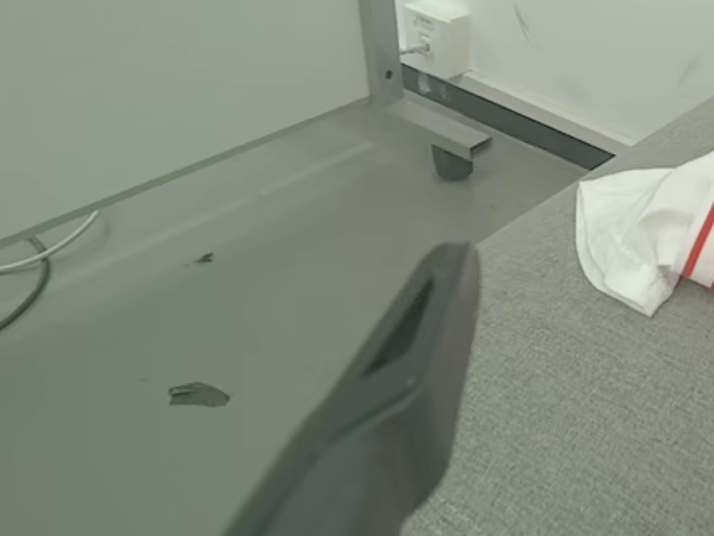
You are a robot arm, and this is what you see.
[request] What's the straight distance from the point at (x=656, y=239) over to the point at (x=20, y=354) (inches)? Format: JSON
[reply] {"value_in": 26.4}
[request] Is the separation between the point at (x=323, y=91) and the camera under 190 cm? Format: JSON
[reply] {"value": true}
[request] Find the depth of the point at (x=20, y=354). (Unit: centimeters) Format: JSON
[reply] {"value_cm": 81.5}
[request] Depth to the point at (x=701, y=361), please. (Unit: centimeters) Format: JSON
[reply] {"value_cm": 26.1}
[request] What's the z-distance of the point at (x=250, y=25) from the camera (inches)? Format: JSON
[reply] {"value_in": 35.2}
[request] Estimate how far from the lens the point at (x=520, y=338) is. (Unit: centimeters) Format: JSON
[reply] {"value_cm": 29.0}
